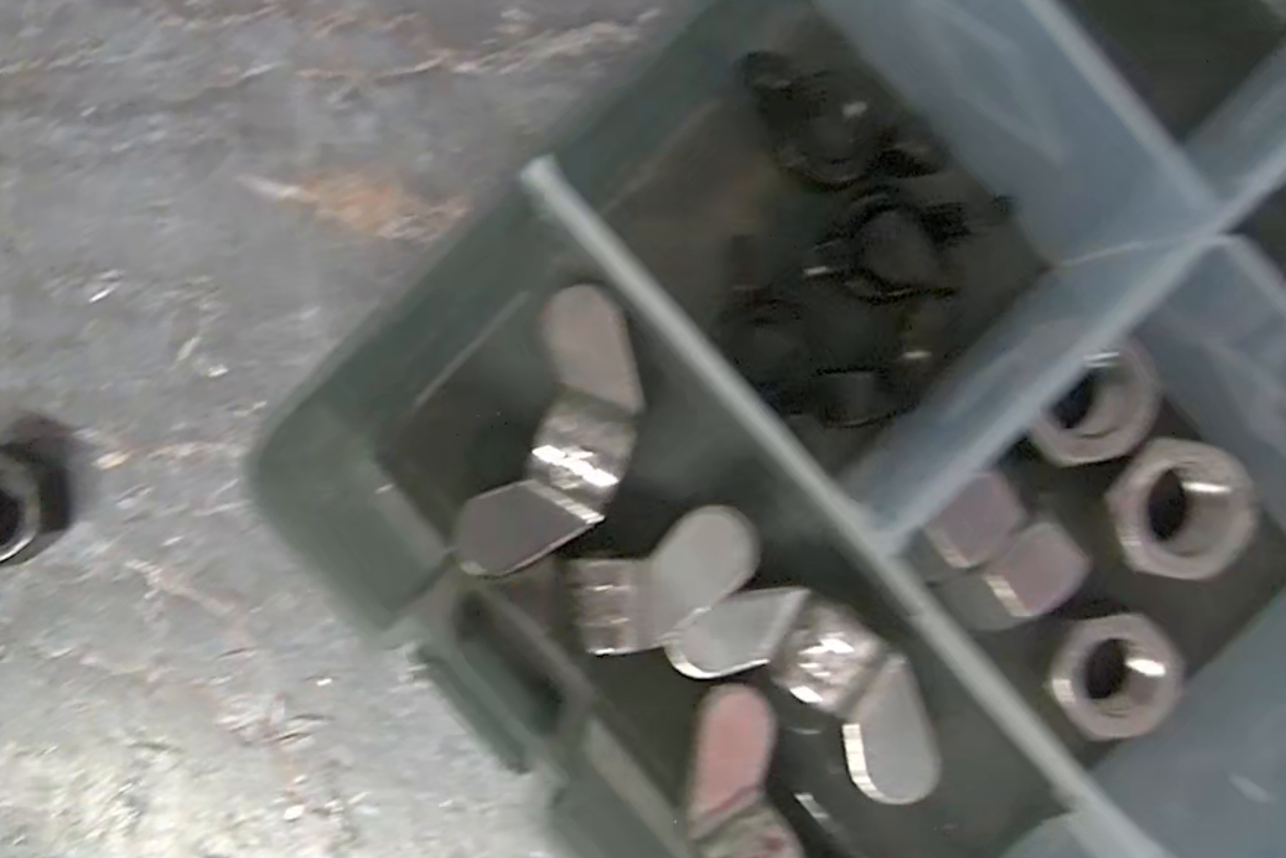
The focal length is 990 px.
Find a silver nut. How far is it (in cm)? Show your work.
Position in the image: (1182, 496)
Endpoints: (1129, 563), (1235, 458)
Size in the image = sqrt((1235 - 1129)^2 + (563 - 458)^2) = 149 px
Actual size: about 2.7 cm
Depth = focal length * actual size / size in the image = 990 * 2.7 / 149 = 17.9 cm
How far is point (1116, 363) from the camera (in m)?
0.182
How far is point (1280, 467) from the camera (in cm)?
17.3
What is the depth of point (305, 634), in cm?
20.6
